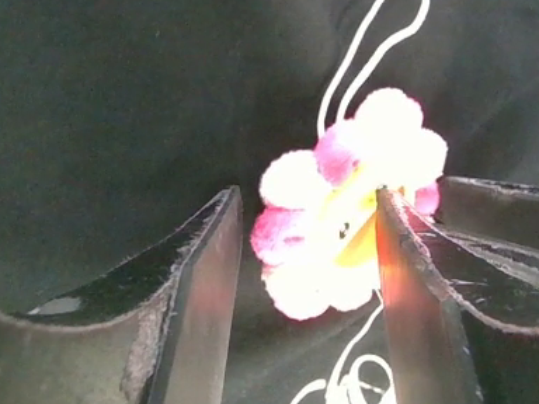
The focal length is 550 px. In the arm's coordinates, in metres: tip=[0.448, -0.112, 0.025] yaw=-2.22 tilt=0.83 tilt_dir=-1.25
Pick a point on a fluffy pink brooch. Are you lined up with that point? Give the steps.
Fluffy pink brooch: at (315, 230)
Going straight down, the gripper lands at: (305, 202)
Error right in the image ≈ -0.001 m
Error up in the image ≈ -0.005 m
Image right, in the arm's axes = (cos(yaw), sin(yaw)) = (cos(-2.22), sin(-2.22)) = (-0.605, -0.797)
Image up, in the arm's axes = (-sin(yaw), cos(yaw)) = (0.797, -0.605)
Move = error right × image right + error up × image up = -0.001 × (-0.605, -0.797) + (-0.005) × (0.797, -0.605) = (-0.003, 0.004) m
Goal = tip + move = (0.448, -0.112) + (-0.003, 0.004) = (0.445, -0.108) m
Length of the move = √((-0.003)² + 0.004²) = 0.005 m
Lined up (within 0.02 m)? 0.005 < 0.02, so yes
